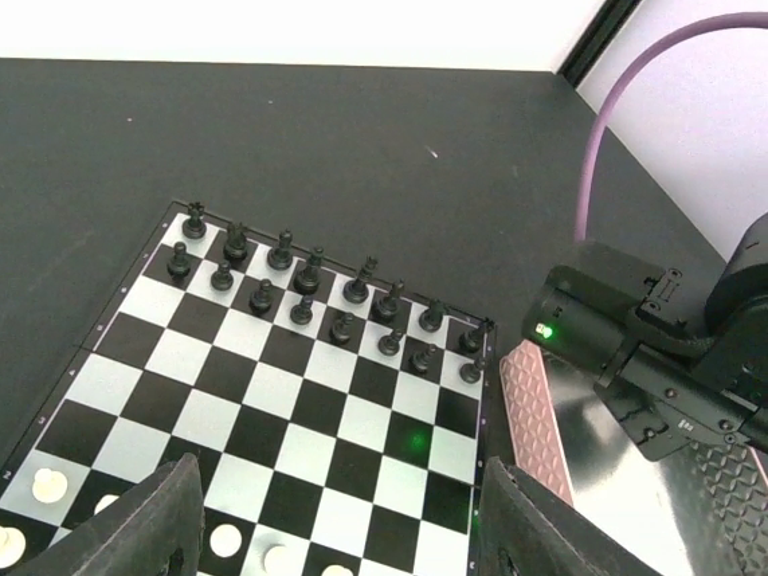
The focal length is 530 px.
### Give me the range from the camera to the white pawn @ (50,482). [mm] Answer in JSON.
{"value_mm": 265}

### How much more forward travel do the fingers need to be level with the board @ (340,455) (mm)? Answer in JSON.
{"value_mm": 183}

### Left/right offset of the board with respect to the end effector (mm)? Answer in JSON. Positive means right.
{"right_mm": -3}

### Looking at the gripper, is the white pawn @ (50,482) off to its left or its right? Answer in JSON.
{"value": "left"}

